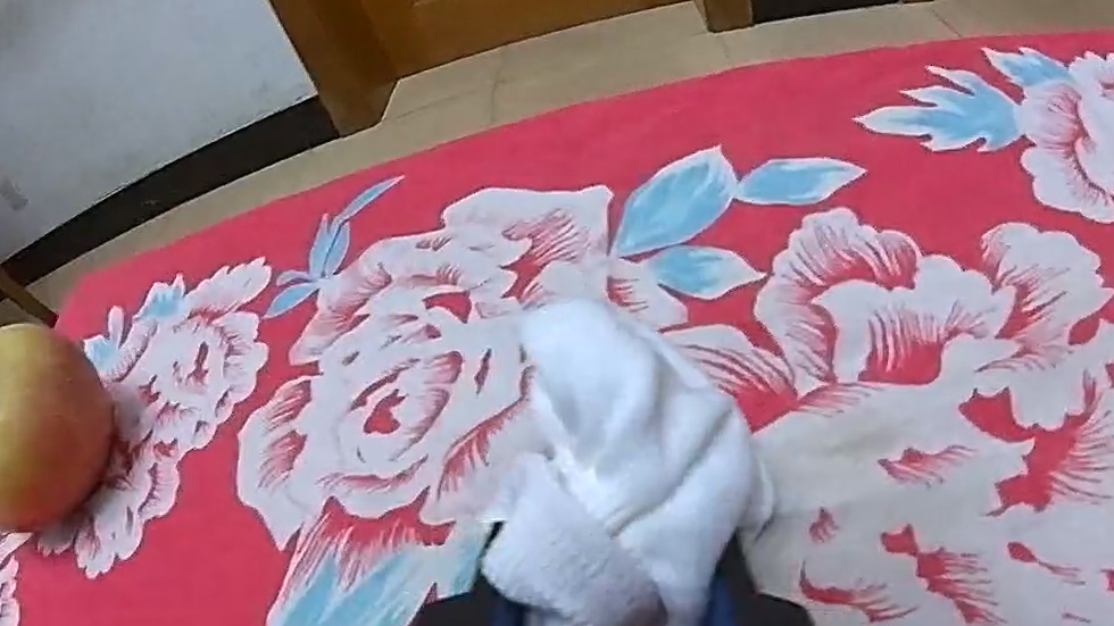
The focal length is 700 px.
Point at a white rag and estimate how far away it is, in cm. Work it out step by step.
Position in the image: (640, 483)
Opposite edges: (488, 546), (708, 587)
Apparent span = √((708 − 488)² + (587 − 546)²) = 224 px
Real span ≈ 3.5 cm
Depth = focal length × real span / apparent span = 700 × 3.5 / 224 = 10.9 cm
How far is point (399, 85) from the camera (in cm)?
160.8
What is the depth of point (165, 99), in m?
1.37
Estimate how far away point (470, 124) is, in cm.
138.1
